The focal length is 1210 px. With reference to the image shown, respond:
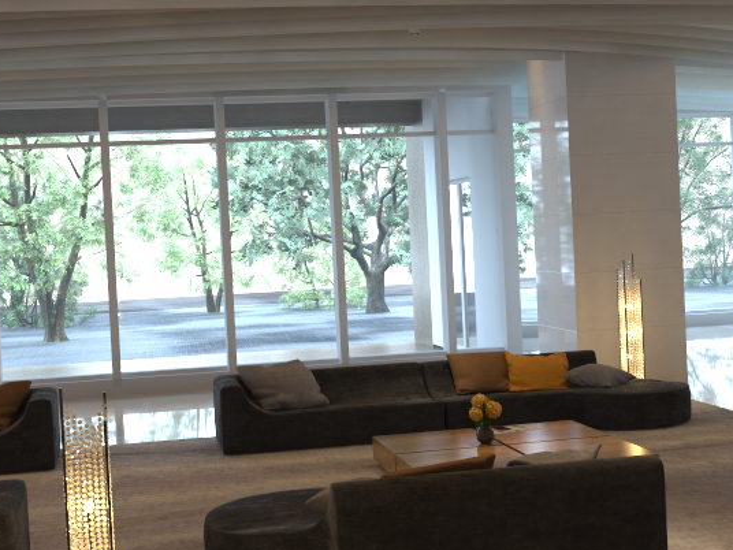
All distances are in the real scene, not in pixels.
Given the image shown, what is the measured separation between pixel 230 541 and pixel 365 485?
797 millimetres

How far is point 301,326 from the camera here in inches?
592

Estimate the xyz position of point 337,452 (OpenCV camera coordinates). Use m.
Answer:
(-0.24, 1.44, 9.85)

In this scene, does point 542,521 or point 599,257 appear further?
point 599,257

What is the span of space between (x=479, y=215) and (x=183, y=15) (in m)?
6.32

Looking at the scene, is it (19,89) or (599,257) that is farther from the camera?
(19,89)

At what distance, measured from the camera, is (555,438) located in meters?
8.75

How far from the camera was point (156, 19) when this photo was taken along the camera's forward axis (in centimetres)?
1004

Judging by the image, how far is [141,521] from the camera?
7.71m

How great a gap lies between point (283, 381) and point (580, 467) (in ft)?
15.9

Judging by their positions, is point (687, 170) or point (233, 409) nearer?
point (233, 409)

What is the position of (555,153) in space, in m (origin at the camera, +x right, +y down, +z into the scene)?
(2.07, -1.32, 13.25)

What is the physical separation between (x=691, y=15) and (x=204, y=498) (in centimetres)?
582

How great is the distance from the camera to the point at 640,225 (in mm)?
13035

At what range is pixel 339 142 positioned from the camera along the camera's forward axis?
15.1 m

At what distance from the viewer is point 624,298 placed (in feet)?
38.9

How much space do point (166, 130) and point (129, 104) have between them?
53cm

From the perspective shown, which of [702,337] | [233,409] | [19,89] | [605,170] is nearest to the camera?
[233,409]

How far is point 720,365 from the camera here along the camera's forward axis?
1446 centimetres

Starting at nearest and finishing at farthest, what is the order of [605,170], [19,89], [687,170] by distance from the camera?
[605,170]
[19,89]
[687,170]

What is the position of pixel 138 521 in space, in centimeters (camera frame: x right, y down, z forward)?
(-144, 156, 771)

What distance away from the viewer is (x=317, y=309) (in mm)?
15068

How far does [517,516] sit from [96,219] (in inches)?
382
